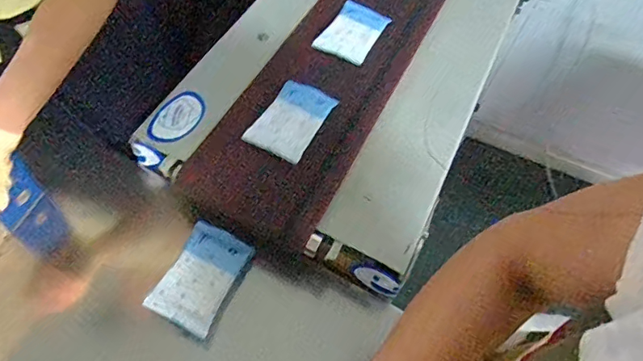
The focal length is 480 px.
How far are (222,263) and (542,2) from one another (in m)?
1.138

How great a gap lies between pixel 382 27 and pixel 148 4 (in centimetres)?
48.7

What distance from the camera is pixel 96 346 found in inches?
39.97

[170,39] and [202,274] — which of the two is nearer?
[202,274]

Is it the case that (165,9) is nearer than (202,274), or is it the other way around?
(202,274)

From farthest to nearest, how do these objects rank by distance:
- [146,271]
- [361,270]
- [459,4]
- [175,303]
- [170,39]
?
[459,4] > [146,271] > [170,39] > [361,270] > [175,303]

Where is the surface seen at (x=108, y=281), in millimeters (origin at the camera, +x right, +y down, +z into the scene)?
(-459, 217, 1020)

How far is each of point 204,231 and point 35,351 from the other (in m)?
0.614

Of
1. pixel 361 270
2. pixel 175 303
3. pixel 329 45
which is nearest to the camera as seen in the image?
pixel 175 303

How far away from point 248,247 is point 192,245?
0.245ft

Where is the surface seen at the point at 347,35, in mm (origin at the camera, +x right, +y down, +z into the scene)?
(42, -240, 788)

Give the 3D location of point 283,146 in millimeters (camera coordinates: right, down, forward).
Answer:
(-54, -47, 660)

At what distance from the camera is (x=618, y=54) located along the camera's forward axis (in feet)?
4.923

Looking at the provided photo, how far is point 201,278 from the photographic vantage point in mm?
611

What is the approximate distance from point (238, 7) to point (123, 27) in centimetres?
23.3

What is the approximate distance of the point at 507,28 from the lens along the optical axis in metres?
1.386

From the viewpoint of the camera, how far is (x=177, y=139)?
2.186ft

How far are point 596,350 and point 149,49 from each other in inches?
35.23

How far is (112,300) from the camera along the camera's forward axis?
1020 millimetres

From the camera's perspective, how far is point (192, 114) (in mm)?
687

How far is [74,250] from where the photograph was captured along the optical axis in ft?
2.551

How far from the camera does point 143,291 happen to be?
1034 mm

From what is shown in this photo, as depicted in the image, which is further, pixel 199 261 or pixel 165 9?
pixel 165 9
